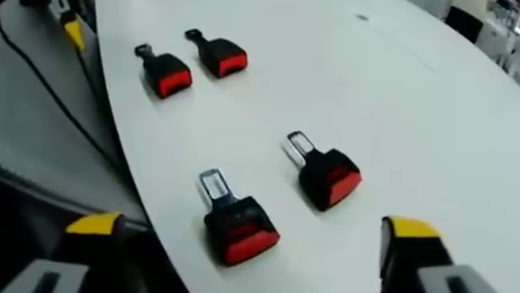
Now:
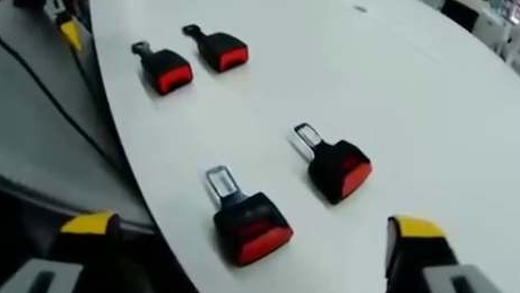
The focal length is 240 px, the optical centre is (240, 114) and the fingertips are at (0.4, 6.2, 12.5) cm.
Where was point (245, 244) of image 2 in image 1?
[233, 245]
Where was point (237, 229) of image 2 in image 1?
[226, 230]
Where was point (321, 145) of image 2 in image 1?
[313, 153]
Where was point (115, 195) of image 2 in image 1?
[114, 193]
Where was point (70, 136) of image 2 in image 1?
[72, 134]
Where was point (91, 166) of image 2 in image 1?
[91, 165]
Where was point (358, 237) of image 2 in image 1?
[346, 243]
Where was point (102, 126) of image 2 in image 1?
[103, 126]
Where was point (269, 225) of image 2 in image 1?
[256, 228]
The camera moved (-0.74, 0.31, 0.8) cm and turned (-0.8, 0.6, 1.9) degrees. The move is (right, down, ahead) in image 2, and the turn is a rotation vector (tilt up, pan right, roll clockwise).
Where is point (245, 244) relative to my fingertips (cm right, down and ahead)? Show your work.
In image 1: (233, 245)
Lens distortion: too large to triangulate
Depth ≈ 14.8 cm
Right of the camera ≈ 0.4 cm
Down from the camera ≈ 9.0 cm
From the fingertips = (right, down, depth) - fingertips = (0.4, 9.0, 14.8) - (0.4, 6.2, 12.5) = (0.0, 2.8, 2.3) cm
Between the fingers? no
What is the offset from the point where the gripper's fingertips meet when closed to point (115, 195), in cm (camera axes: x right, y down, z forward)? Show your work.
In image 1: (114, 193)
Lens distortion: too large to triangulate
Depth ≈ 18.2 cm
Right of the camera ≈ -11.0 cm
Down from the camera ≈ 7.1 cm
From the fingertips = (right, down, depth) - fingertips = (-11.0, 7.1, 18.2) - (0.4, 6.2, 12.5) = (-11.4, 0.9, 5.7) cm
Between the fingers? no
